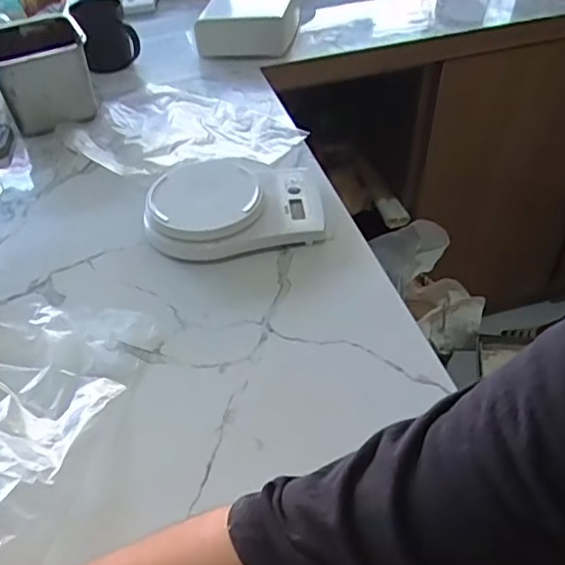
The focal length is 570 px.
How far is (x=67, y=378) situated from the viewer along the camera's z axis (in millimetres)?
483

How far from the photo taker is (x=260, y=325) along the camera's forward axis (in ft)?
1.727

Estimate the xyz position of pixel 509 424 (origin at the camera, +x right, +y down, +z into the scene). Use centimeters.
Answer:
(8.6, 5.4, 21.6)

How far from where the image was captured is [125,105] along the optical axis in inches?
32.86

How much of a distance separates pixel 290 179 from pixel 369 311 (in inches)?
8.32

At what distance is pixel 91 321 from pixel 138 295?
55 mm

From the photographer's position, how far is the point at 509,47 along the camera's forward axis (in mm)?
1019

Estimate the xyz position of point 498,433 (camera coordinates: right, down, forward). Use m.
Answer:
(0.083, 0.058, 0.219)

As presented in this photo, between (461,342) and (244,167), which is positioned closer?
(244,167)

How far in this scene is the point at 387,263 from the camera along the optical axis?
104.7 cm

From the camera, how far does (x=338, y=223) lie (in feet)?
1.999

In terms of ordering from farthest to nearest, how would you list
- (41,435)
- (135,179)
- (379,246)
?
(379,246), (135,179), (41,435)

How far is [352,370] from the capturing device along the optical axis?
1.602 feet

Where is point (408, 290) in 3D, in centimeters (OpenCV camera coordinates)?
(21.9, 1.5, 99.6)

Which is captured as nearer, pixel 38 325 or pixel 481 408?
pixel 481 408

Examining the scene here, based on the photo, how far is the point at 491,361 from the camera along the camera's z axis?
35.57 inches

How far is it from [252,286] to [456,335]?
49.8 cm

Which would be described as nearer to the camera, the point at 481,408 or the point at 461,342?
the point at 481,408

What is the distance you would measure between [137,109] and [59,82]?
0.112 meters

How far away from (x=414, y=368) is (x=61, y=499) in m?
0.293

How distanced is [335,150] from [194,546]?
106.8 centimetres

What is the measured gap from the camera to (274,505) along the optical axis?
0.267 meters

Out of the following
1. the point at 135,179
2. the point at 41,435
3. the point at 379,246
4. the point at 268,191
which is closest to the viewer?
the point at 41,435
